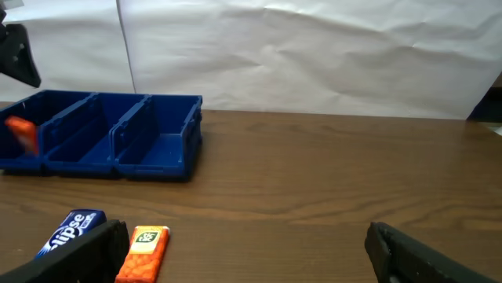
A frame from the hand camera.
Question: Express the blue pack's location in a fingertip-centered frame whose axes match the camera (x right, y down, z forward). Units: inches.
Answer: (-7.4, 2.3, 6.7)

